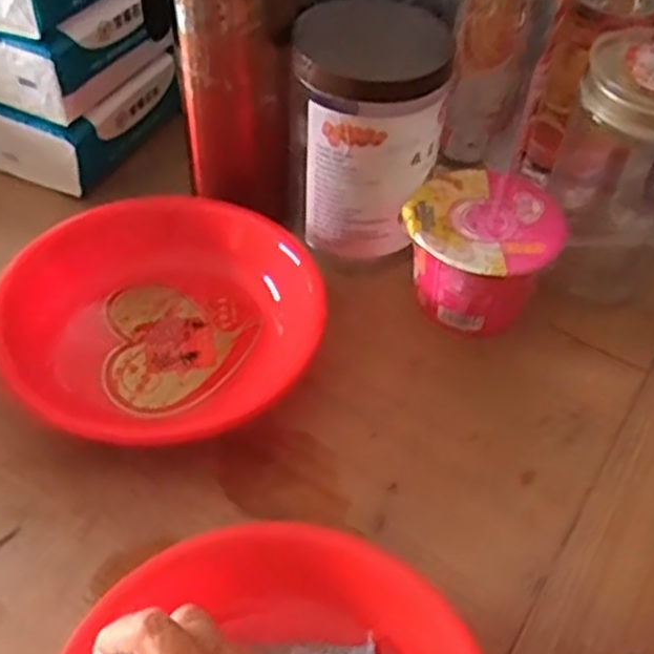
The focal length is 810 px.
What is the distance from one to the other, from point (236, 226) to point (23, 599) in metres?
0.257

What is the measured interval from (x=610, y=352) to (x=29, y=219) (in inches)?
15.95

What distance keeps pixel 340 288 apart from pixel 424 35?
167mm

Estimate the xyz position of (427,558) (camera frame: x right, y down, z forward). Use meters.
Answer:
(0.053, 0.122, 0.423)

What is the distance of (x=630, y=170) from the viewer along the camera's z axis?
59.5 cm

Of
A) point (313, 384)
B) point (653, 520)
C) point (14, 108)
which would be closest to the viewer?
point (653, 520)

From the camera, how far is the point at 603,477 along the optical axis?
0.465 metres

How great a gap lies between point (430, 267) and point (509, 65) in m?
0.135

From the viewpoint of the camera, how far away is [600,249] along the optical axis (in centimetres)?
56.9

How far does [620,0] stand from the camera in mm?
532

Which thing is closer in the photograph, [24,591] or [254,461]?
[24,591]

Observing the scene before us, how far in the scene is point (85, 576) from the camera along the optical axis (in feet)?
1.344

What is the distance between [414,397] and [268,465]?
10.0 cm

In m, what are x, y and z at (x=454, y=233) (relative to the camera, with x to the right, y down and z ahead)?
(0.077, -0.057, 0.496)

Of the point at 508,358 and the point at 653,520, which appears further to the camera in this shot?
the point at 508,358

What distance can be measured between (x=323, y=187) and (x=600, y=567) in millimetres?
277

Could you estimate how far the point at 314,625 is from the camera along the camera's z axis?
386 mm

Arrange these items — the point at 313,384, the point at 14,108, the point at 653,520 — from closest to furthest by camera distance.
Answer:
the point at 653,520 → the point at 313,384 → the point at 14,108

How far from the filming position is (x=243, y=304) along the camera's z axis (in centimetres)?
52.6

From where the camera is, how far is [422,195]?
1.706 ft

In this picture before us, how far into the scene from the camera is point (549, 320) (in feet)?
1.753

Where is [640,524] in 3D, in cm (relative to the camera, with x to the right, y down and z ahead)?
(17.4, 11.0, 44.6)
